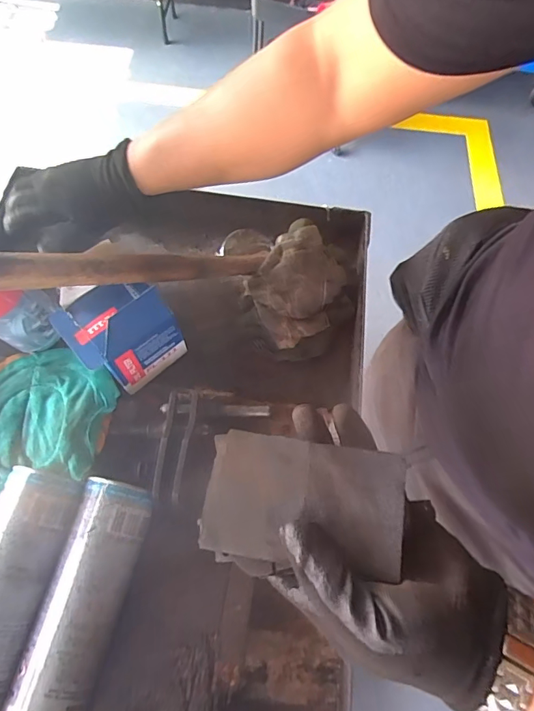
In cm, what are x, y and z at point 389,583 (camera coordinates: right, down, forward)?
(6.7, 12.3, 25.5)

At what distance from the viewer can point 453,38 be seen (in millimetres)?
233

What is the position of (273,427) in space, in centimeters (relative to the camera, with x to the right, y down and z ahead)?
(0.6, 7.4, 48.0)

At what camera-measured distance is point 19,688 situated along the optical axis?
0.34 metres

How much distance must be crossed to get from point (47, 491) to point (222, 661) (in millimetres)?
196

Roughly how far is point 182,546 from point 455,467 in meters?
0.27

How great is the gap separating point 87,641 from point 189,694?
0.09 metres

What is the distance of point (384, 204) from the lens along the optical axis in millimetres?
1612

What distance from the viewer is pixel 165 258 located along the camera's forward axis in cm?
45.3

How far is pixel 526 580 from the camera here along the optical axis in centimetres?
44.7

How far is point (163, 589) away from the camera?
1.272 ft

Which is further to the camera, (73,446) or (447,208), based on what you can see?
(447,208)

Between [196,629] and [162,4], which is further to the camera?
[162,4]

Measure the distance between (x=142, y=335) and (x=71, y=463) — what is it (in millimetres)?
138

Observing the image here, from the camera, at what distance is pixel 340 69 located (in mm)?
326

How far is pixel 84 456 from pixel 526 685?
1.213 feet

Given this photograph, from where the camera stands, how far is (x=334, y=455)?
0.931 feet

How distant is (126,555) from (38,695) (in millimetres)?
100

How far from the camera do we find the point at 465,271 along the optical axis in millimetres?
451

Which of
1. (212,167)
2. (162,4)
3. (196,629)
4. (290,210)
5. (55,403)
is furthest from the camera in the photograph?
(162,4)

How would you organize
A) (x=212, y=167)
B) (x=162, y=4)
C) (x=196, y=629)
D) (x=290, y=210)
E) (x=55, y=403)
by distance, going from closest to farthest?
(x=196, y=629), (x=212, y=167), (x=55, y=403), (x=290, y=210), (x=162, y=4)

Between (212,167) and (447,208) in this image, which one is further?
(447,208)

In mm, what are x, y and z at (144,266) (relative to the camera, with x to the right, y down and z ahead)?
(-121, -90, 437)
